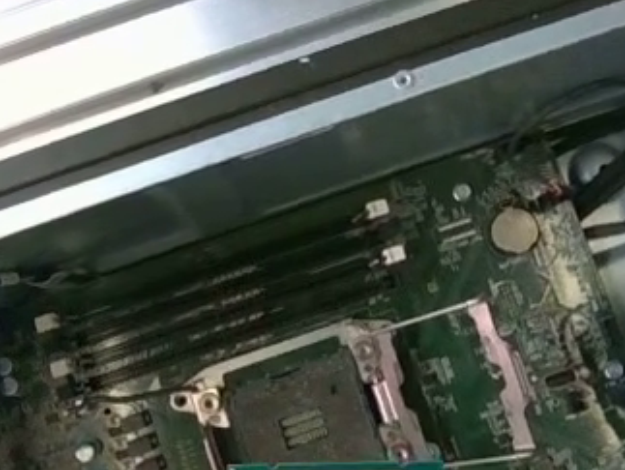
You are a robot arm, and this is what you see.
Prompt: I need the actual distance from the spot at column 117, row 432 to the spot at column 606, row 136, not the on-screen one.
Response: approximately 25.9 cm

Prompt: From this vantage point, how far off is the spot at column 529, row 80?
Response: approximately 26.1 cm

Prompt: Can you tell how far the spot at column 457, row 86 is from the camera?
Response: approximately 20.0 cm

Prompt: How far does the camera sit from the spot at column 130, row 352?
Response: approximately 33.0 cm

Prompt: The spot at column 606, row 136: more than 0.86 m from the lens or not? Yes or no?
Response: no

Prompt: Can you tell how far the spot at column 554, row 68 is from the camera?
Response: approximately 25.8 cm

